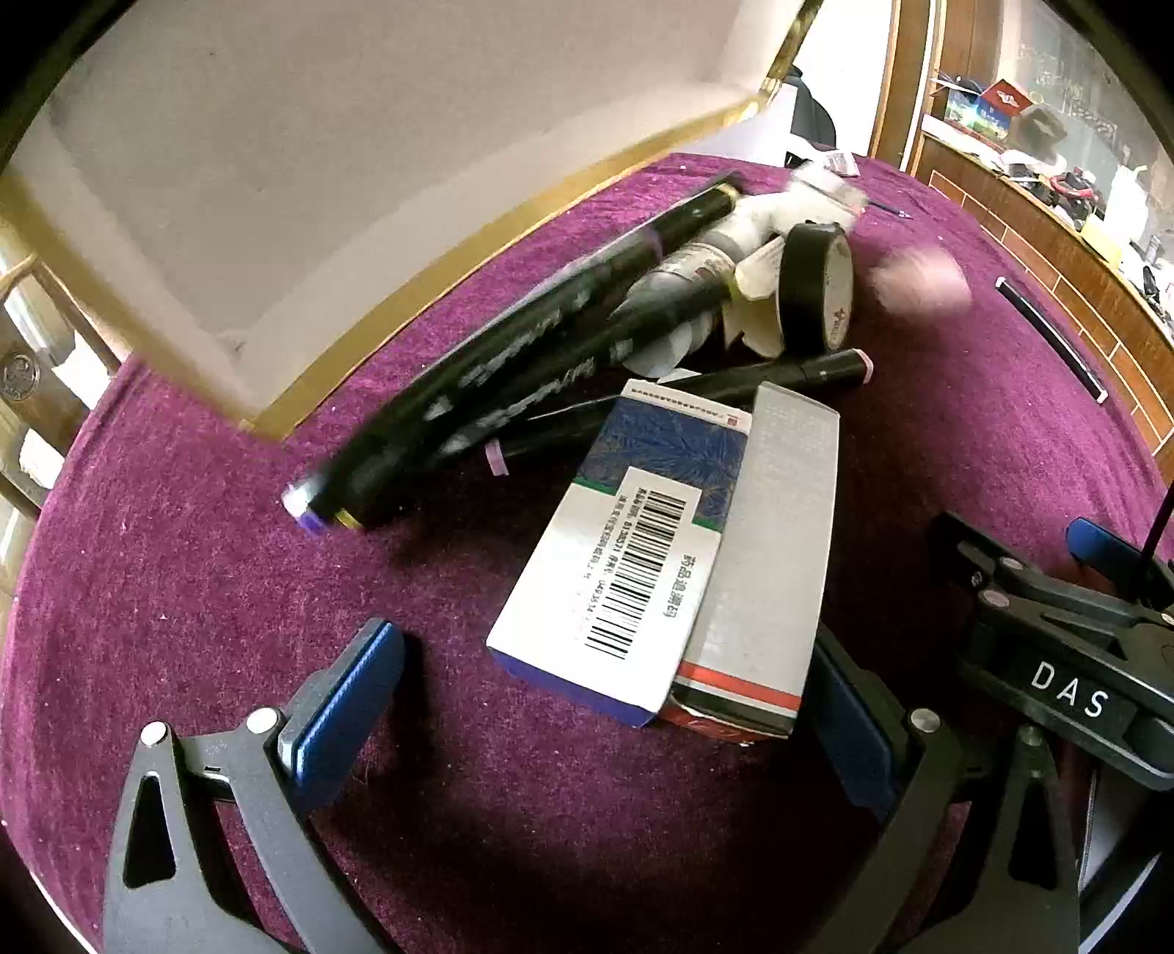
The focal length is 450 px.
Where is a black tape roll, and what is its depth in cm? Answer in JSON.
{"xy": [815, 293], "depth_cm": 13.5}
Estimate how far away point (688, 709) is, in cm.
8.1
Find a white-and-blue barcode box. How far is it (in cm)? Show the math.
Location: (624, 558)
Opposite edges: (553, 515), (708, 579)
Size in pixels = sqrt((708 - 553)^2 + (579 - 515)^2) = 168 px
True size ≈ 3.5 cm
Depth = focal length * true size / size in pixels = 450 * 3.5 / 168 = 9.4 cm
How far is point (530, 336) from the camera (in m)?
0.133
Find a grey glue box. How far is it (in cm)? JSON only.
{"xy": [771, 542], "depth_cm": 9.7}
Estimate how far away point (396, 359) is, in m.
0.181
